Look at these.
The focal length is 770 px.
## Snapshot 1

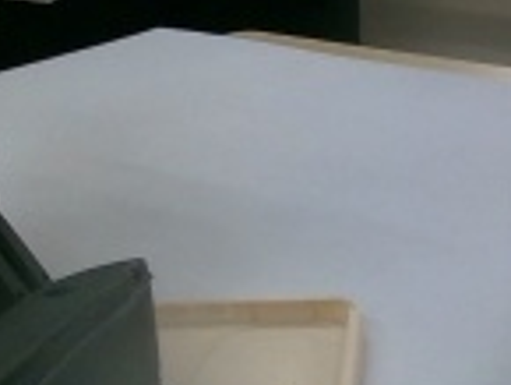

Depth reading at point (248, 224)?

0.368 m

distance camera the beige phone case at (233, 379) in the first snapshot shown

0.262 m

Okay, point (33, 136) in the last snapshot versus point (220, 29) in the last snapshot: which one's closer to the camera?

point (33, 136) in the last snapshot

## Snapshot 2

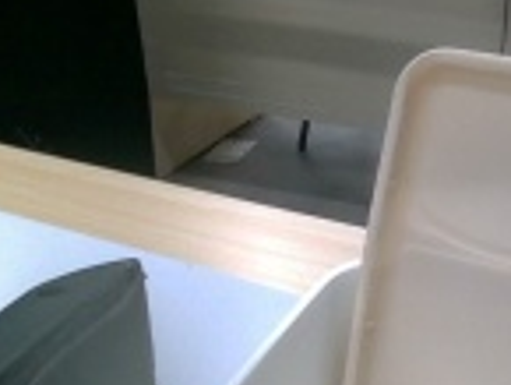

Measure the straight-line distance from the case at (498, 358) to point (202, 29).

1.616 m

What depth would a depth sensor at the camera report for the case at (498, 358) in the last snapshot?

0.215 m

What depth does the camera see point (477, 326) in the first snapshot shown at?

0.265 m

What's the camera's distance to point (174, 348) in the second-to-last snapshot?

0.286 m

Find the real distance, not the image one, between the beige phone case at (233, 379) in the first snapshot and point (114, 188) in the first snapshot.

0.193 m

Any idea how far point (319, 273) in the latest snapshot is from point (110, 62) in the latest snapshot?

1.113 m

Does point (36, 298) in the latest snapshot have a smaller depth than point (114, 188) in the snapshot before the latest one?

yes

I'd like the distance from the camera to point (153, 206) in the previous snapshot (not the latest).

0.403 m

